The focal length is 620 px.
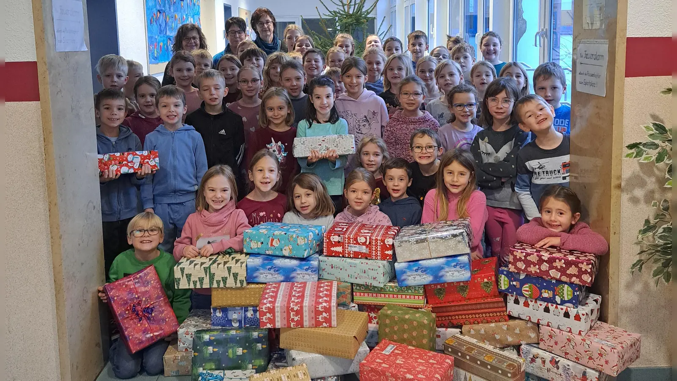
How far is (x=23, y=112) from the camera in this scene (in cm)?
283

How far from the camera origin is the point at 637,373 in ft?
10.2

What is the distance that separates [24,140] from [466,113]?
9.37 ft

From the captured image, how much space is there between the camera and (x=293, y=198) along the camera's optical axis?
3.82m

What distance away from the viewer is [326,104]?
433 cm

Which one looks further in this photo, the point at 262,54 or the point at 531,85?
the point at 531,85

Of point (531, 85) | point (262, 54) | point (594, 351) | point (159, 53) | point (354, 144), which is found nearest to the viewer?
point (594, 351)

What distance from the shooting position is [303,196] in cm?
375

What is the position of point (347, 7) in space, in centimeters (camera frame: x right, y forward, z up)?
(12, 787, 233)

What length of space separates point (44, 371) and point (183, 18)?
9.43 meters

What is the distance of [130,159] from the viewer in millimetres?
3773

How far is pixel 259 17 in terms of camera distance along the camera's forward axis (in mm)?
6863

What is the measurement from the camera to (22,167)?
9.45 feet

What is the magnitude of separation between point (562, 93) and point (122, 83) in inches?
136

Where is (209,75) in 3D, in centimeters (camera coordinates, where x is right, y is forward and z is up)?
(-93, 442, 82)

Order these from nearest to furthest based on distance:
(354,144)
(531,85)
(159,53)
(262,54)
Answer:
(354,144) → (262,54) → (531,85) → (159,53)

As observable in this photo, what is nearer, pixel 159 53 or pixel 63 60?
pixel 63 60

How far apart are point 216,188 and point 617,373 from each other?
234 centimetres

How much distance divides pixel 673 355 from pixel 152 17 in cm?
812

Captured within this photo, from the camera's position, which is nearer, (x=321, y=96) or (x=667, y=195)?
(x=667, y=195)

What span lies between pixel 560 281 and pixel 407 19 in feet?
44.2

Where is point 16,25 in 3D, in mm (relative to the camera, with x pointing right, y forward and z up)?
(-1438, 2762, 739)

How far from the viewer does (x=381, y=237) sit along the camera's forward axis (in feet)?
10.8
